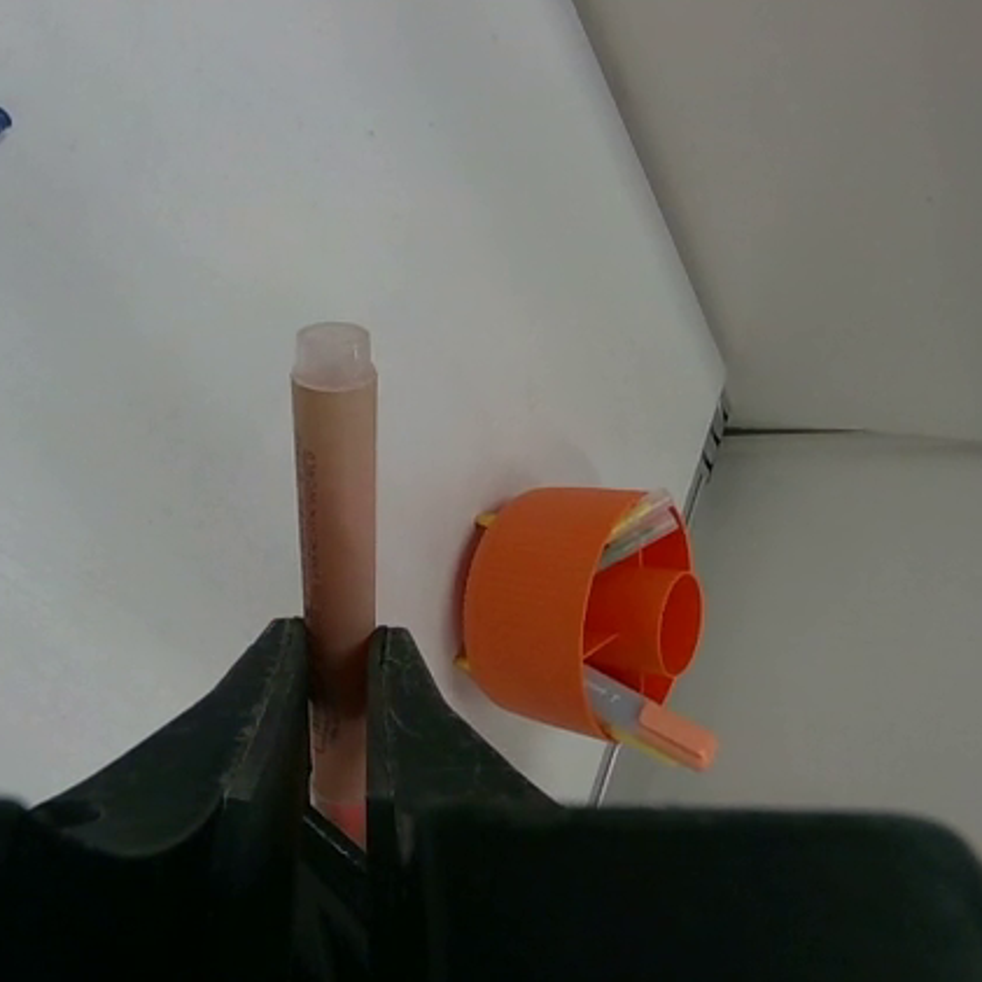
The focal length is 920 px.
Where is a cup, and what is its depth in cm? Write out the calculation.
Position in the image: (565, 607)
Opposite edges: (565, 727), (597, 489)
Size in pixels = sqrt((597 - 565)^2 + (727 - 489)^2) = 240 px
Actual size: about 13.7 cm
Depth = focal length * actual size / size in pixels = 920 * 13.7 / 240 = 52.5 cm
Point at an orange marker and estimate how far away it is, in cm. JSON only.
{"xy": [339, 525], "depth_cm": 12.6}
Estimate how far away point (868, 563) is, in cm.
81.8
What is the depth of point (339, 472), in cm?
12.2
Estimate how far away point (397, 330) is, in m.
0.485
